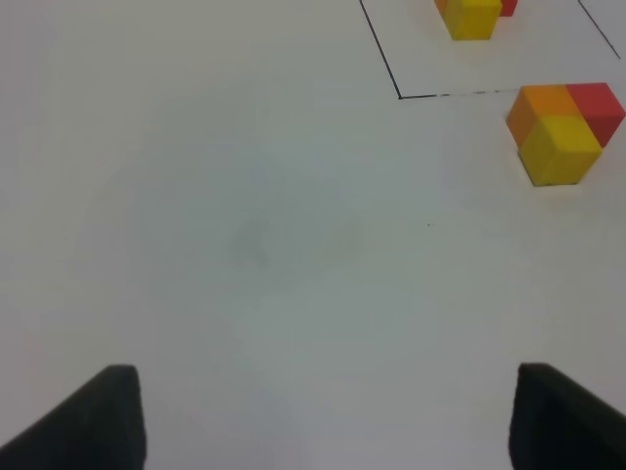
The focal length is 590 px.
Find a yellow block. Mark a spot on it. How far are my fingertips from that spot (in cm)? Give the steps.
Where the fingertips would meet: pixel (334, 383), depth ≈ 12.4 cm
Yellow block: pixel (561, 149), depth ≈ 45.6 cm
Ahead = object depth - fingertip depth = 45.6 - 12.4 = 33.2 cm
Right of the fingertips ≈ 18.2 cm
Down from the fingertips ≈ -9.8 cm
Straight-line distance = sqrt(ahead^2 + right^2 + down^2) = sqrt(33.2^2 + 18.2^2 + (-9.8)^2) = 39.1 cm
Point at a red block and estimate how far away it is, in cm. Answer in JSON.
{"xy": [597, 102], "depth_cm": 49.3}
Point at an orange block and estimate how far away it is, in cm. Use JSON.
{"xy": [538, 102], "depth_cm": 49.3}
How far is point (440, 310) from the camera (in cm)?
40.6
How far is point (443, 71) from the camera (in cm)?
57.0
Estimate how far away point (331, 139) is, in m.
0.501
